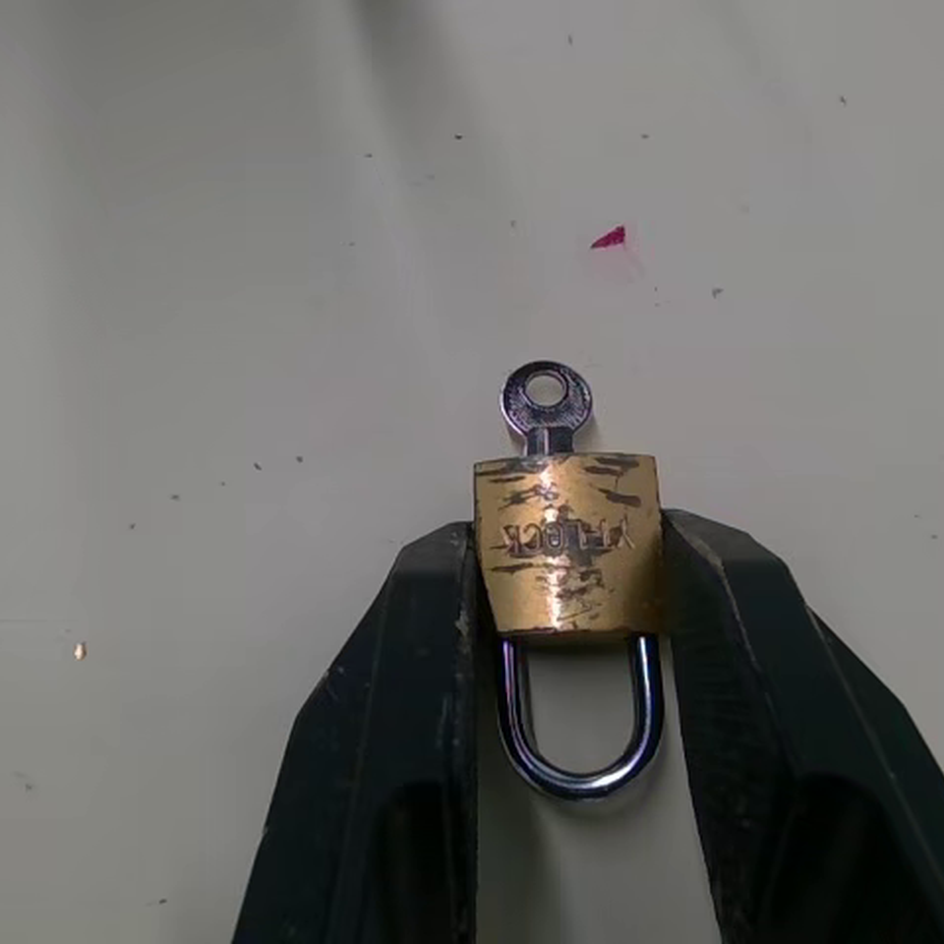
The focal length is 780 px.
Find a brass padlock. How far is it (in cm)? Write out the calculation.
Position in the image: (569, 535)
Endpoints: (563, 365), (575, 798)
Size in pixels = √((575 − 563)² + (798 − 365)²) = 433 px
Real size ≈ 5.8 cm
Distance from the camera = focal length × real size / size in pixels = 780 × 5.8 / 433 = 10.4 cm
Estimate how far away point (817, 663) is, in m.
0.068
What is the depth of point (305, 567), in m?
0.104
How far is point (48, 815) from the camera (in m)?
0.093
